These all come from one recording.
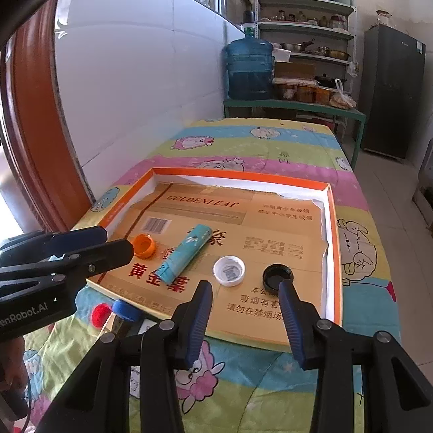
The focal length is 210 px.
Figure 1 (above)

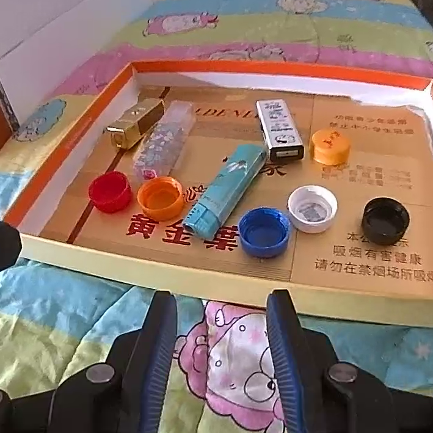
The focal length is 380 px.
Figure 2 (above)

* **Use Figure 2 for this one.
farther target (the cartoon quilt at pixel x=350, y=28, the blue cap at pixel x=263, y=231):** The cartoon quilt
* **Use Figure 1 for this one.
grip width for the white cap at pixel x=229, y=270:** 3 cm
